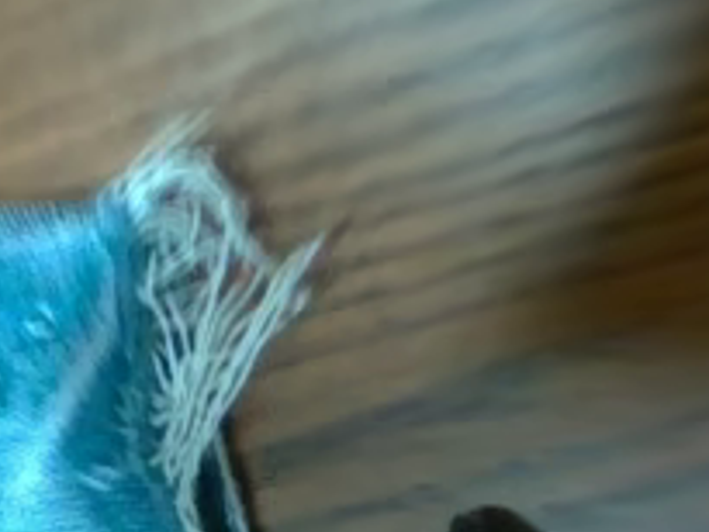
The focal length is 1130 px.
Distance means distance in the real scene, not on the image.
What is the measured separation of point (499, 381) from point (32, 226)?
0.05 meters

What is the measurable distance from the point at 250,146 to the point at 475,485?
4.3 centimetres

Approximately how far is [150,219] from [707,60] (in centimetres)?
5.8

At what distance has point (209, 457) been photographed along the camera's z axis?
5.12 inches

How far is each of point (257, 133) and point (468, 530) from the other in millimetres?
46

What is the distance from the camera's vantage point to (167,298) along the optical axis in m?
0.13

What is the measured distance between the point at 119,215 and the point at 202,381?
21 millimetres

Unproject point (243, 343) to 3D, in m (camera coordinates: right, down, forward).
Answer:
(-0.013, 0.008, 0.126)

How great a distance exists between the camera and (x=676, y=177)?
110 millimetres

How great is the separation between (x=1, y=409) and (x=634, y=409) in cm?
7.2

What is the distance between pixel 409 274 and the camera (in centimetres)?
11.9

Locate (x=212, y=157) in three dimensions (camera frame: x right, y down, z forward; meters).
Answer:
(-0.015, -0.012, 0.120)

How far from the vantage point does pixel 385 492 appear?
0.416 feet

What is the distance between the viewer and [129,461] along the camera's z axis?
13.3 centimetres

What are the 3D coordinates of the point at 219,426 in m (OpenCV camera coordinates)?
(-0.016, 0.018, 0.129)

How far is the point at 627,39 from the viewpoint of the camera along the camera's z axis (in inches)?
4.23

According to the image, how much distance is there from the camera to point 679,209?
4.37 inches

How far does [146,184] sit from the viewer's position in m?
0.12
